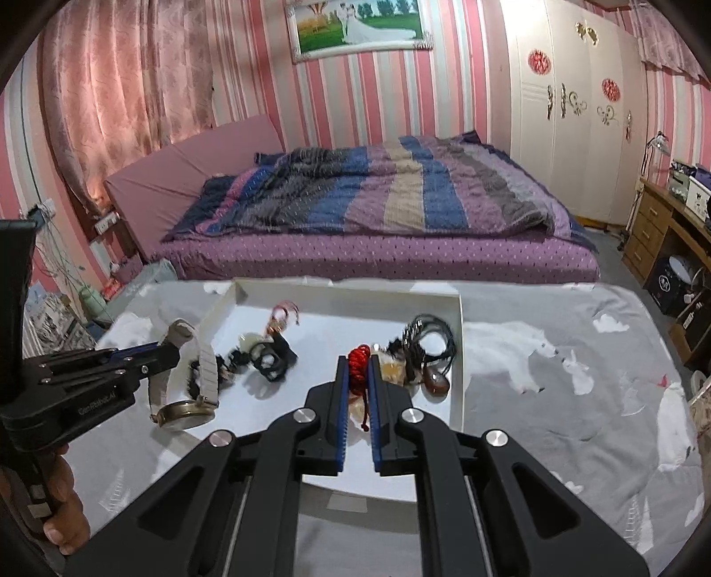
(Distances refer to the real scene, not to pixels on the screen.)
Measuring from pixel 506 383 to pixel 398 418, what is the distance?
248mm

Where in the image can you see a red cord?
(359,362)

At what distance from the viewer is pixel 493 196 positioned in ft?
3.584

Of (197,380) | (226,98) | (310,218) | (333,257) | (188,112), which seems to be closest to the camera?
(197,380)

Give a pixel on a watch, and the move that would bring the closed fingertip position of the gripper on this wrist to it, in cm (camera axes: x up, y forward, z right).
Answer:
(186, 416), offset (-4.4, 1.0, -11.1)

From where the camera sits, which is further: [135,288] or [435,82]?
[435,82]

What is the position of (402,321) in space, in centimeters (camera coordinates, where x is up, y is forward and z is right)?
(-3.8, 34.6, 5.9)

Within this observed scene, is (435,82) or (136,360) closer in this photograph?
(136,360)

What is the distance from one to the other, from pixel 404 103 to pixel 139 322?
2.738m

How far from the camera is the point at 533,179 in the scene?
4.412 ft

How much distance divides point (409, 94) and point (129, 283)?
2.728 meters

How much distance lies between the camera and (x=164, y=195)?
4.289 ft

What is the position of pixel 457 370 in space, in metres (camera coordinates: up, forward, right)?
(-0.084, 0.270, 0.107)

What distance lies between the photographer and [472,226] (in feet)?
3.117

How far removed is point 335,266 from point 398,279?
0.800 ft

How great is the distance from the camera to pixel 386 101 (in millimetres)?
2196

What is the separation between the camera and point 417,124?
2306 mm

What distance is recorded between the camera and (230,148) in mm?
1885

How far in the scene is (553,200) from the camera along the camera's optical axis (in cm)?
102.0
